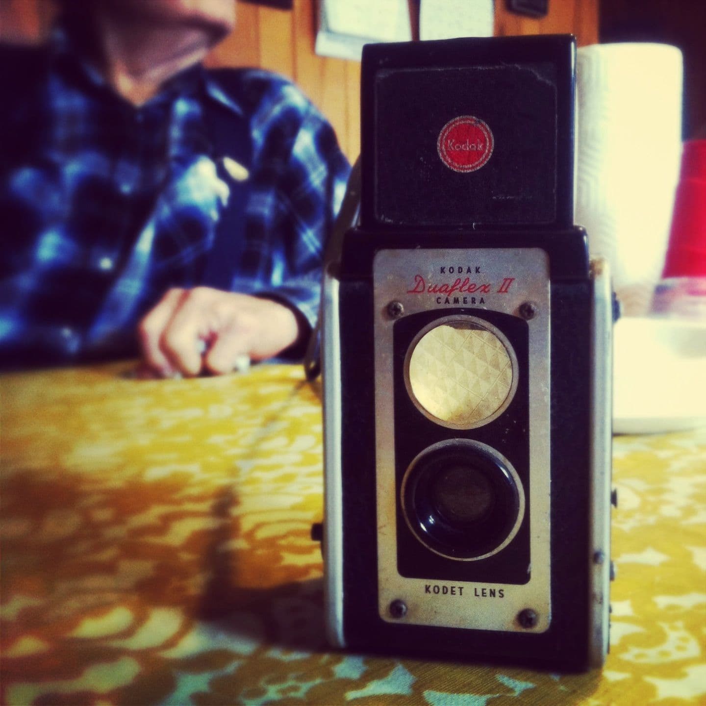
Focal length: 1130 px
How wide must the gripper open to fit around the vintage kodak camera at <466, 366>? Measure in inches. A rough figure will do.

It's about 3 in across.

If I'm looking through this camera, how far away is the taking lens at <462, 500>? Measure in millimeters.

Around 318 mm.

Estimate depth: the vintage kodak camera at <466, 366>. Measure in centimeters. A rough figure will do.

Close to 31 cm.

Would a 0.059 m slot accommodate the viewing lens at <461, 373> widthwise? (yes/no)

yes

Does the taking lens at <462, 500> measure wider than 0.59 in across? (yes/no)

yes

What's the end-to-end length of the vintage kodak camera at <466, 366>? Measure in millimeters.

170 mm or so.

